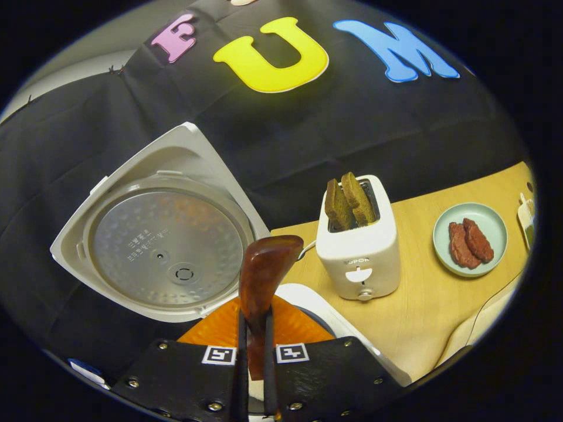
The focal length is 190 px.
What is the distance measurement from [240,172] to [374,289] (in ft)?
1.89

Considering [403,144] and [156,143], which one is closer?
[156,143]

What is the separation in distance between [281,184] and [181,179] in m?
0.52

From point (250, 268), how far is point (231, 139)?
0.60 metres

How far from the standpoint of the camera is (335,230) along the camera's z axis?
29.3cm

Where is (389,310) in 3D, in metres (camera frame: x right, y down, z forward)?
(0.206, 0.197, 0.252)

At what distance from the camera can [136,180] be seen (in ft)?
0.40

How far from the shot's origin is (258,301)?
0.10 m

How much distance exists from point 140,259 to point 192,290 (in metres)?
0.08

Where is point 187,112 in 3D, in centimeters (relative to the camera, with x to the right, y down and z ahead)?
(-34.0, -43.5, 55.7)

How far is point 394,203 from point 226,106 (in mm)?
633

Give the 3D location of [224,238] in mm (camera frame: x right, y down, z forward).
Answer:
(-58, 33, 185)

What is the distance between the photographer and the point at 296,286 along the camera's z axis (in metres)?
0.24

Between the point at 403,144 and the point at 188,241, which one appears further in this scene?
the point at 403,144

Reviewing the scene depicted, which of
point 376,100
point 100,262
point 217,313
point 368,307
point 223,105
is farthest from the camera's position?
point 223,105

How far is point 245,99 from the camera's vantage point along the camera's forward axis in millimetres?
484

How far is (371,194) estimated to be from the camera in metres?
0.32

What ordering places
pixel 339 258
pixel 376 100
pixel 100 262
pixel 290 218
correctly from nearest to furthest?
pixel 100 262 < pixel 339 258 < pixel 376 100 < pixel 290 218

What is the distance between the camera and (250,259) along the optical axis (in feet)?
0.28

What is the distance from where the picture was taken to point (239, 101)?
19.27 inches

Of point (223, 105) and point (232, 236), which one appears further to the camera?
point (223, 105)

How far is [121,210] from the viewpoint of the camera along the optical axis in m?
0.12

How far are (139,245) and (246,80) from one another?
572 mm
